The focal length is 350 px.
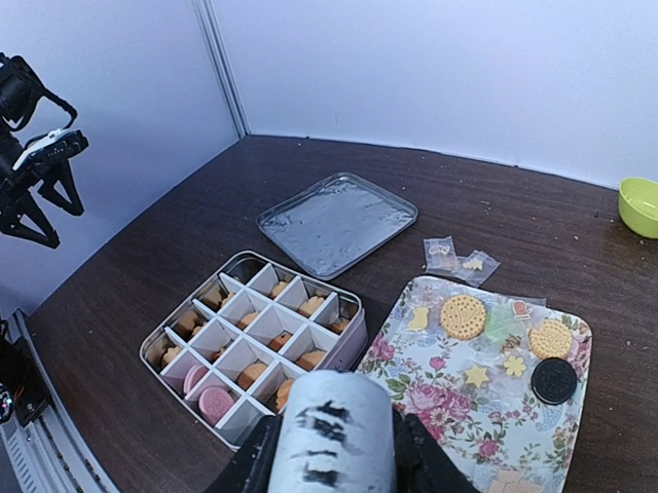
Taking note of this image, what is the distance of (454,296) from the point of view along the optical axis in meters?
0.348

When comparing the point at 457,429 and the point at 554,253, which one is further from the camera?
the point at 554,253

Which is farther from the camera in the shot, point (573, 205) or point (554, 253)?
point (573, 205)

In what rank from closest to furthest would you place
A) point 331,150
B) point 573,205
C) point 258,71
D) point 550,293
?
point 550,293
point 573,205
point 331,150
point 258,71

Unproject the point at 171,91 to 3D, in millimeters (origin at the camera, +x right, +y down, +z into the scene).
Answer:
(-380, -354, 701)

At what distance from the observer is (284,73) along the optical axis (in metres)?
0.722

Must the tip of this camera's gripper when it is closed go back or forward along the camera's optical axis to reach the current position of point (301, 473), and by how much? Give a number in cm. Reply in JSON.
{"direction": "back", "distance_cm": 3.0}

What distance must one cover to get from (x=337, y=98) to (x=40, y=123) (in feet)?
1.997

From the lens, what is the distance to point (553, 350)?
282 mm

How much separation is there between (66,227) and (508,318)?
75.9 centimetres

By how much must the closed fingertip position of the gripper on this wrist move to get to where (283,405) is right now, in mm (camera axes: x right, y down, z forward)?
(-46, 84, 185)

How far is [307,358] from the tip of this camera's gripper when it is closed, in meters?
0.244

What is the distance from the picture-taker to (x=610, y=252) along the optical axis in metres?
0.366

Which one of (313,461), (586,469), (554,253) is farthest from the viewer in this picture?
(554,253)

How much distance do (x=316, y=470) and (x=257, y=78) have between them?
0.858 m

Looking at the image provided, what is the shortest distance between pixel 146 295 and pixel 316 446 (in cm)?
49.2

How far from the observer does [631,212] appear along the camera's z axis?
35.7cm

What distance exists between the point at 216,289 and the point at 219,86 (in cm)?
64.3

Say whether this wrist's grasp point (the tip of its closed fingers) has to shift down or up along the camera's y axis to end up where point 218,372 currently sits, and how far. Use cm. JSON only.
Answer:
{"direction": "down", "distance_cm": 6.4}

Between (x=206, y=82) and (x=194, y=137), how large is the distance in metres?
0.145

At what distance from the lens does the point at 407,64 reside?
0.566 m

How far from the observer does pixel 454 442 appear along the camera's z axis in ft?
0.829

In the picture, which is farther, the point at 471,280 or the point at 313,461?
the point at 471,280

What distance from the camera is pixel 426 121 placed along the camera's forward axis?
624mm

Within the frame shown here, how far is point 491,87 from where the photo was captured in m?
0.511

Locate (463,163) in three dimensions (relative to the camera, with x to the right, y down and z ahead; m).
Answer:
(0.230, -0.143, 0.584)

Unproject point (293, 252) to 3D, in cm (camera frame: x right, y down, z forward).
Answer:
(-5.6, 1.2, 48.0)
